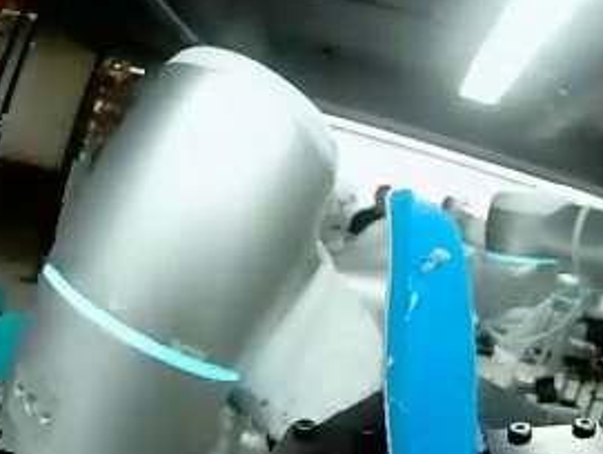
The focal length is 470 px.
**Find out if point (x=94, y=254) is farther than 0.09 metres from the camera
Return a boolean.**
true

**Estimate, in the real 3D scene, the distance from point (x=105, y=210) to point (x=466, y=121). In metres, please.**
4.29 metres

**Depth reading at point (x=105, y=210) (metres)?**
0.15 metres

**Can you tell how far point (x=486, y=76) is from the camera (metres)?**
2.47 metres

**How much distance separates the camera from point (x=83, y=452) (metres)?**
0.15 metres

